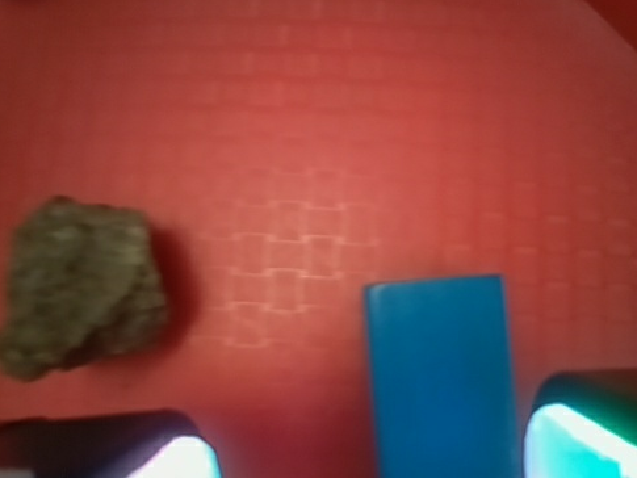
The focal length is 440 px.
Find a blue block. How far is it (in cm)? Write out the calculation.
Pixel: (443, 395)
Endpoints: (377, 435), (515, 421)
Apparent size = √((515 - 377)² + (435 - 421)²) = 139 px
Actual size ≈ 2.7 cm
Distance = focal length · actual size / apparent size = 440 · 2.7 / 139 = 8.5 cm
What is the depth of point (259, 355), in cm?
10.0
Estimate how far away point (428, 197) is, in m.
0.106
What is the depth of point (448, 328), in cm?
8.4
